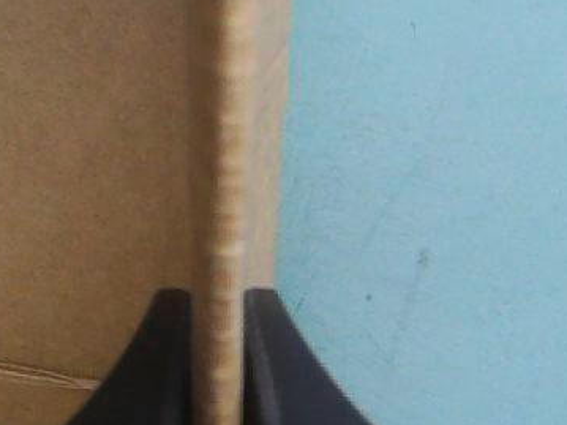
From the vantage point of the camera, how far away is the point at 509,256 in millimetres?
440

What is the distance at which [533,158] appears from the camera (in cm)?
45.5

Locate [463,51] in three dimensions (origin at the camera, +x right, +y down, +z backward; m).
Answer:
(0.107, -0.096, -0.471)

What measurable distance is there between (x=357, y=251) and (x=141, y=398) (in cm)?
35.7

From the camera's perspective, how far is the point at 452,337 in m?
0.428

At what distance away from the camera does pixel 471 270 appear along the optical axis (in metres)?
0.437

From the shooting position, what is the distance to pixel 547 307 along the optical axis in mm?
434

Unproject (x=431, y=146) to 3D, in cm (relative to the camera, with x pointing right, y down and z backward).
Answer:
(8.4, -3.8, -45.5)

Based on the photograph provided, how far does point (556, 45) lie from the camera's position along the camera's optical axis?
1.559 ft

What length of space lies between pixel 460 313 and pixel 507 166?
0.290ft

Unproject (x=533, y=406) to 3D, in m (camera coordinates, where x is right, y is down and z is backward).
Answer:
(0.124, 0.097, -0.421)

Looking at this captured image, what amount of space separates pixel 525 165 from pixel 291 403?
392mm

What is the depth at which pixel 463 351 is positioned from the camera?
0.426m

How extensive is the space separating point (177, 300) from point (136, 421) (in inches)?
1.27

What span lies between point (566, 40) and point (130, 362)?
17.35 inches

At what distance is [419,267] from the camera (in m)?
0.437

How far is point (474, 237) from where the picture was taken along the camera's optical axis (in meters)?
0.442
